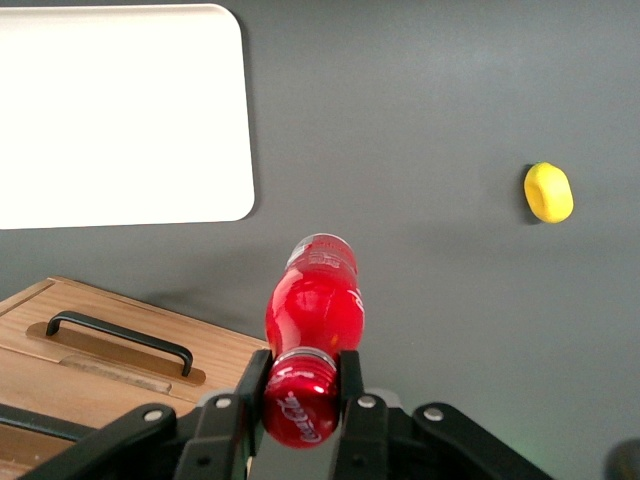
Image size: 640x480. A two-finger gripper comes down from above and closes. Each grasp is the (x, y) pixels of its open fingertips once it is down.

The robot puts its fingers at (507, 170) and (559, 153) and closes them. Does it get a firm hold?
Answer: No

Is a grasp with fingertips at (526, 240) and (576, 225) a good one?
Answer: No

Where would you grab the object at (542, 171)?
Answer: [[517, 203], [571, 182]]

